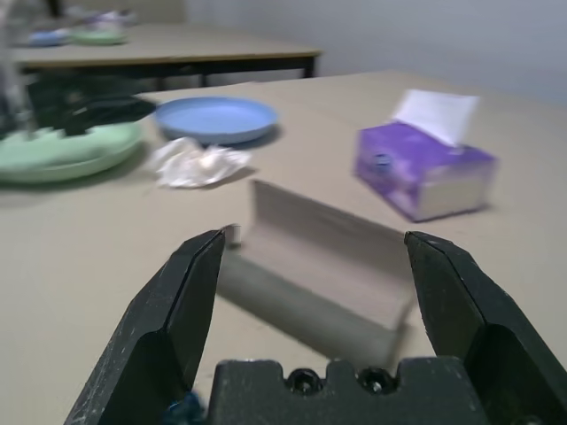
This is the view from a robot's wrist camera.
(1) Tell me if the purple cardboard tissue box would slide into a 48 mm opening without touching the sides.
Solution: no
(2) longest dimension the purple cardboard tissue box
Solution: 146 mm
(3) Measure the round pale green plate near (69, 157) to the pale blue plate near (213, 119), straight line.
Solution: 226 mm
